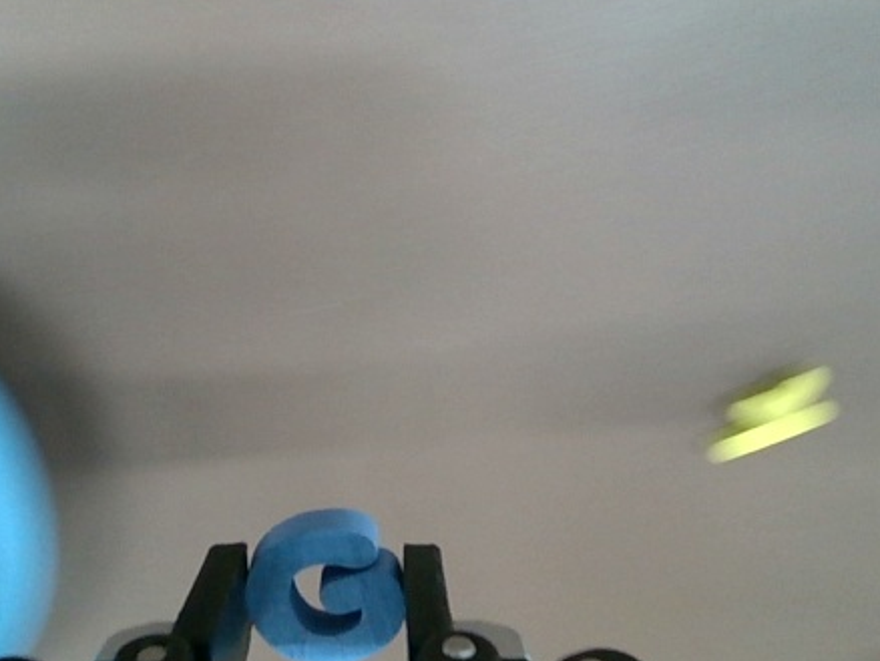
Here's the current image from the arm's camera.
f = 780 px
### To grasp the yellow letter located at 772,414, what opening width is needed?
Just about 21 mm.

